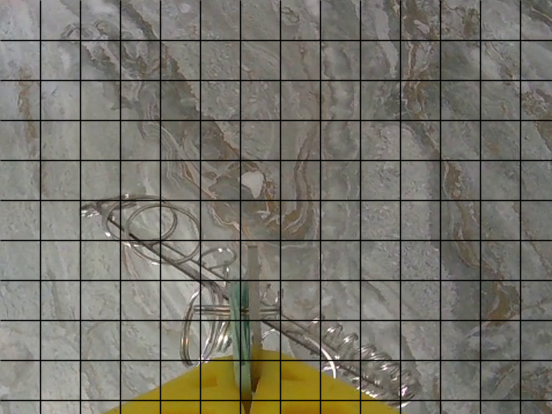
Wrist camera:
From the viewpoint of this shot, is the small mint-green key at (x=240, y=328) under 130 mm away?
yes

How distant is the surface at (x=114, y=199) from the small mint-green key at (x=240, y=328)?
292 mm

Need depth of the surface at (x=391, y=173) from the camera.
355 mm

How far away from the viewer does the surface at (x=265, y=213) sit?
343 mm

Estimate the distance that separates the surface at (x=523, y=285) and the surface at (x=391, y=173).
121 mm

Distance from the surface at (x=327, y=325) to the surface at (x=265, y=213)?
93 mm

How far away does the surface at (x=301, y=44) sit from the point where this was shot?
390 mm

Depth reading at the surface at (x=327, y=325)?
319 mm

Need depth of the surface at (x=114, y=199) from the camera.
343 mm

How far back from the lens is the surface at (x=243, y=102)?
372 mm

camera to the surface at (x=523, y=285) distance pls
332 mm

